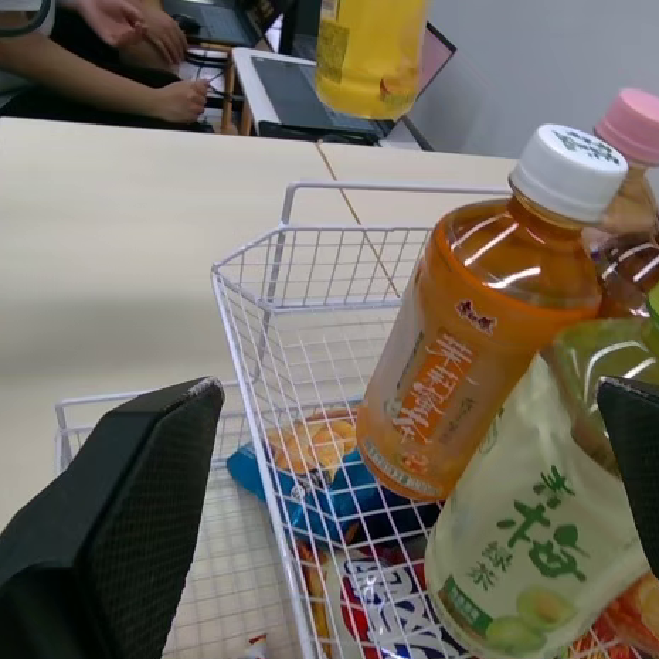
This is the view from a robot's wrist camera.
Held up as a printed transparency and seen from its reverse side, which side of the yellow-capped bottle at <370, 38> would the white cap at <569, 170> be on, left or right?
=> left
If you ran a tape measure from the lens to each object, which of the yellow-capped bottle at <370, 38> or the white cap at <569, 170> would give the smaller reading?
=> the white cap
Is the white cap at <569, 170>'s center x pixel coordinate less than the yellow-capped bottle at <370, 38>'s?
=> no
If y grows downward from the top of the photo, does the yellow-capped bottle at <370, 38> have a bigger y than the white cap at <569, 170>?
=> no
If the camera were focused on the white cap at <569, 170>, would switching to the yellow-capped bottle at <370, 38> mean focusing farther away?
=> yes
